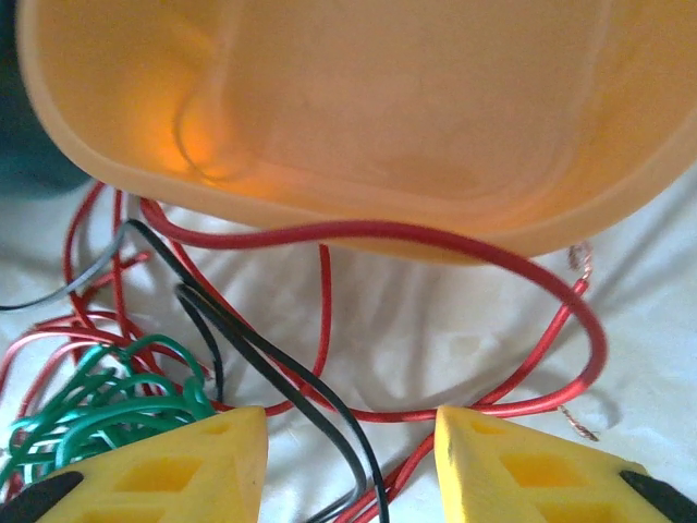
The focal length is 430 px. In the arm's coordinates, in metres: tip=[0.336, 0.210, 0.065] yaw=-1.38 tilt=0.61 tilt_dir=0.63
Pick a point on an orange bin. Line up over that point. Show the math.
Orange bin: at (514, 124)
Spot straight below the gripper: (396, 384)
Gap right in the picture ≈ 0.041 m
Gap up in the picture ≈ 0.085 m
Picture right, in the arm's axes = (cos(yaw), sin(yaw)) = (cos(-1.38), sin(-1.38)) = (0.190, -0.982)
Picture up, in the arm's axes = (-sin(yaw), cos(yaw)) = (0.982, 0.190)
Move = gap right × picture right + gap up × picture up = 0.041 × (0.190, -0.982) + 0.085 × (0.982, 0.190) = (0.091, -0.024) m
Goal = tip + move = (0.336, 0.210) + (0.091, -0.024) = (0.427, 0.186) m
Length of the move = √(0.091² + (-0.024)²) = 0.094 m
Lined up before moving (within 0.02 m)? 0.094 ≥ 0.02, so no
